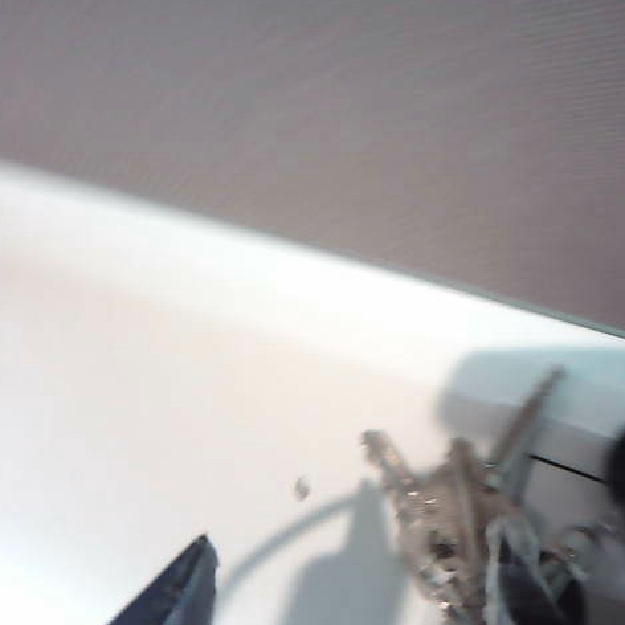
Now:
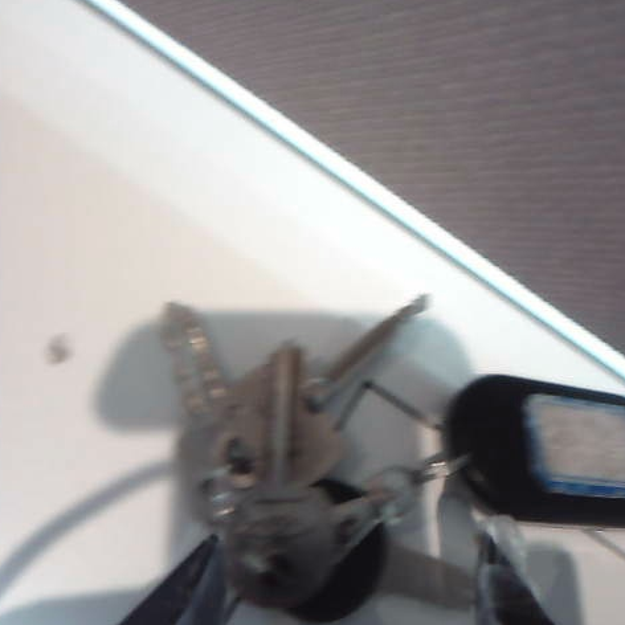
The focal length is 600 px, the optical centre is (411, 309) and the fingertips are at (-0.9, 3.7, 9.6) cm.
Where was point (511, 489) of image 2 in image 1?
out of view
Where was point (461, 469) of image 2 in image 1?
out of view
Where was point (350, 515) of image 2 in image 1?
[546, 574]
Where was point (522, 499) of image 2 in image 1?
out of view
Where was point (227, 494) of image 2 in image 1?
[439, 577]
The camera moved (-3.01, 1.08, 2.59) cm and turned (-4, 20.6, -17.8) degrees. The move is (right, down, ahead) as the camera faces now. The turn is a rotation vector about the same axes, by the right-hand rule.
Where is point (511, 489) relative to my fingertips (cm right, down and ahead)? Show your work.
Match in image 1: out of view, so can't triangulate
Depth: about 13.9 cm
Right of the camera = (x - centre x) * depth / focal length = (511 - 411) * 13.9 / 600 = 2.3 cm
Down from the camera = (y - centre y) * depth / focal length = (489 - 309) * 13.9 / 600 = 4.2 cm
From the fingertips = (right, down, depth) - fingertips = (2.3, 4.2, 13.9) - (-0.9, 3.7, 9.6) = (3.2, 0.5, 4.3) cm
Is that point where the fingertips would close? no
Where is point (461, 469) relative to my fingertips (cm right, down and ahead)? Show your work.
Match in image 1: out of view, so can't triangulate
Depth: about 14.0 cm
Right of the camera = (x - centre x) * depth / focal length = (461 - 411) * 14.0 / 600 = 1.2 cm
Down from the camera = (y - centre y) * depth / focal length = (469 - 309) * 14.0 / 600 = 3.7 cm
From the fingertips = (right, down, depth) - fingertips = (1.2, 3.7, 14.0) - (-0.9, 3.7, 9.6) = (2.1, 0.0, 4.4) cm
Is that point where the fingertips would close? no
